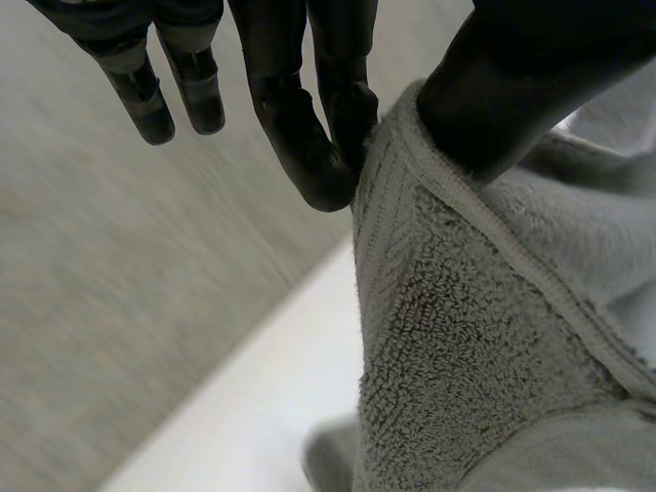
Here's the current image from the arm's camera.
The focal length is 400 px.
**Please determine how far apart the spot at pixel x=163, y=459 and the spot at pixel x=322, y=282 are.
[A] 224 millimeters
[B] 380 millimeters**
[B] 380 millimeters

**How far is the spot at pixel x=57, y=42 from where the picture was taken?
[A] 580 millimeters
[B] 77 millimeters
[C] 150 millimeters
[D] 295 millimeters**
[A] 580 millimeters

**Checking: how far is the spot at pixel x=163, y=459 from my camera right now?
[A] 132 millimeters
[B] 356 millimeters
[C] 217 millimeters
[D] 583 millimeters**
[D] 583 millimeters

